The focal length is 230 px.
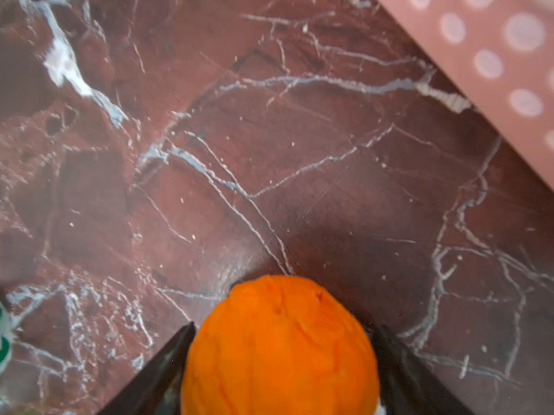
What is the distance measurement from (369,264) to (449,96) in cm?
7.1

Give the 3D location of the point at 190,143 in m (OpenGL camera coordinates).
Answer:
(-0.043, 0.030, -0.118)

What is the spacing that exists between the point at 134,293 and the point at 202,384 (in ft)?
0.283

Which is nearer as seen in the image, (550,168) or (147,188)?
(550,168)

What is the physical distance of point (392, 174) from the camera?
0.097 m

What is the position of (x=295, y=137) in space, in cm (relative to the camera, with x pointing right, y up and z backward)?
(0.9, 3.0, -10.6)

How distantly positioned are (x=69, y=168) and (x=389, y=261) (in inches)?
6.91

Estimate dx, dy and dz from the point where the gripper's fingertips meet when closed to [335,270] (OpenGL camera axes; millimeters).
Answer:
(23, 24, -7)

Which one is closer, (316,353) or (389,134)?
(316,353)

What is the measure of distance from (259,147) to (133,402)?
9.2cm

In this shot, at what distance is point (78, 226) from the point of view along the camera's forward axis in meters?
0.135

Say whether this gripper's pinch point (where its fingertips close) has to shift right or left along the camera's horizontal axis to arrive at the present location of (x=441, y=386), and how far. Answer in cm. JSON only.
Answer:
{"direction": "right", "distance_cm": 4.2}

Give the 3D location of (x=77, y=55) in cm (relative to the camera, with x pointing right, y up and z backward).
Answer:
(-11.3, 8.0, -13.3)

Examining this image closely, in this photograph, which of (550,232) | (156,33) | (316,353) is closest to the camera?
(316,353)

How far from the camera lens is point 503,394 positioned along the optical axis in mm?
89

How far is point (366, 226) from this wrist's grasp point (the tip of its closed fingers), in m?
0.055

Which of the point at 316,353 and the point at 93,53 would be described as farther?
the point at 93,53

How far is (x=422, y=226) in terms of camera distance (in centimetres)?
9.4

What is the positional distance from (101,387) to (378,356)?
150mm

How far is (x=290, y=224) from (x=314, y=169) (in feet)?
0.085

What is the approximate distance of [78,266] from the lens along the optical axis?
5.36 inches

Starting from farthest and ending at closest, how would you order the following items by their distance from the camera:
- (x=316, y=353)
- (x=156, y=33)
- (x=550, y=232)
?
(x=156, y=33)
(x=550, y=232)
(x=316, y=353)

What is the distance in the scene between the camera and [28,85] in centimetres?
14.2

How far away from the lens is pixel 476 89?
0.079m

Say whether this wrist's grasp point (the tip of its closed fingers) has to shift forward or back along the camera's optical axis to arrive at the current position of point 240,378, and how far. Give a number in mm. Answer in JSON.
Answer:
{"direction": "back", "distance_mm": 37}

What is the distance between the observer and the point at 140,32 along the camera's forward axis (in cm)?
12.3

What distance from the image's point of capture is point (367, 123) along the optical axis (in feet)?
0.322
